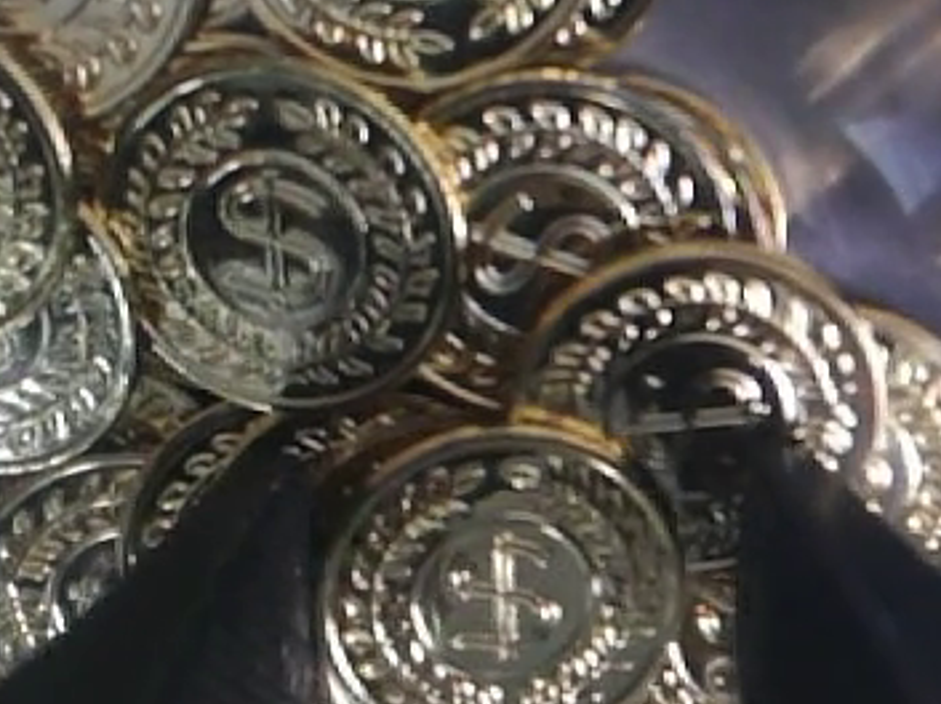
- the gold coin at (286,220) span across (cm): 3.0
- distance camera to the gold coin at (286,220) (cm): 11.5
